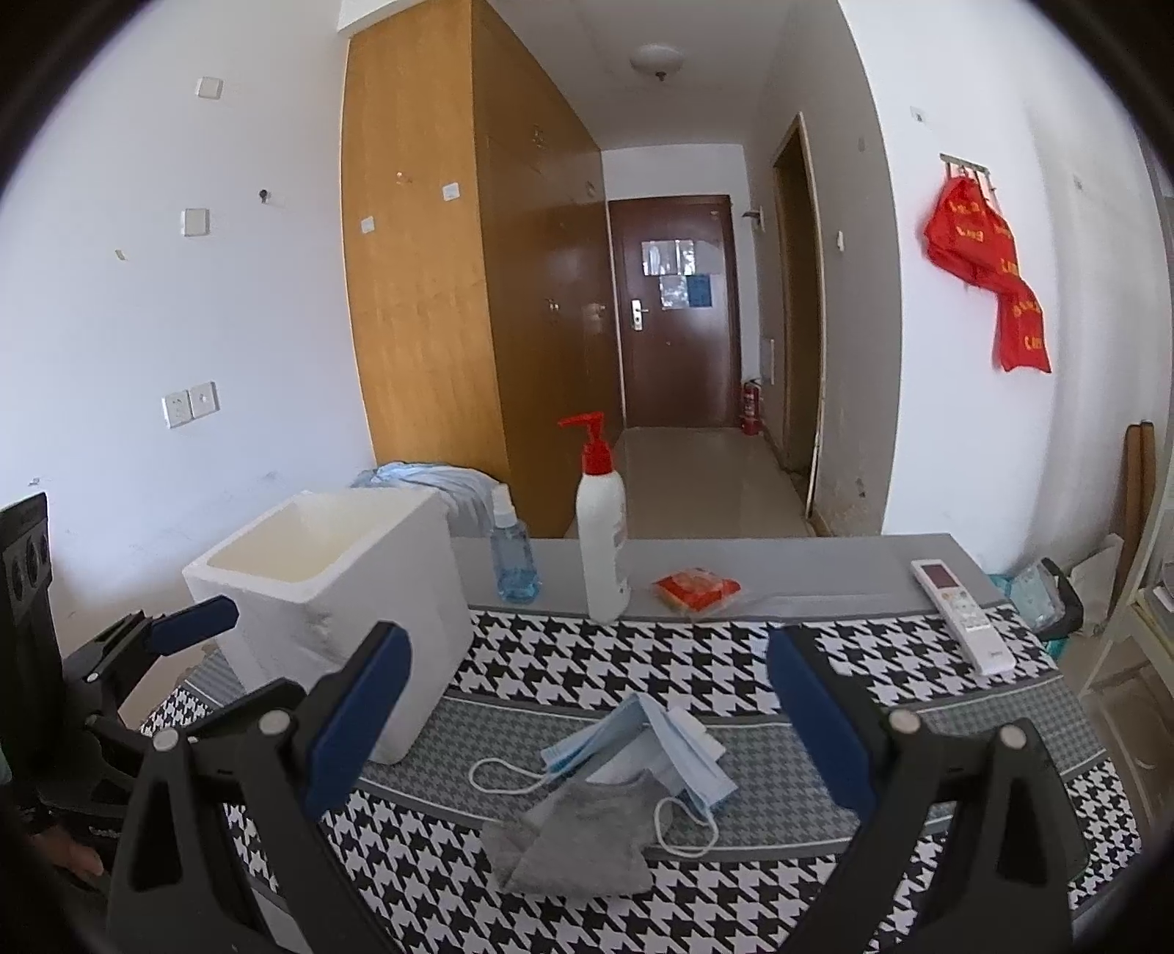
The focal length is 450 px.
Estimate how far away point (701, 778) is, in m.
0.230
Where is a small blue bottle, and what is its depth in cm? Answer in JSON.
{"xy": [514, 551], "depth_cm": 46.3}
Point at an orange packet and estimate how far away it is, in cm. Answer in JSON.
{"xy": [698, 588], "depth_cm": 43.1}
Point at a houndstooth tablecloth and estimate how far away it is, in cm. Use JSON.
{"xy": [661, 661], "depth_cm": 37.5}
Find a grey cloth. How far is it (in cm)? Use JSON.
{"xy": [588, 830], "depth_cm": 21.4}
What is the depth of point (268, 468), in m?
1.136
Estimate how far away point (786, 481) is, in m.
2.608
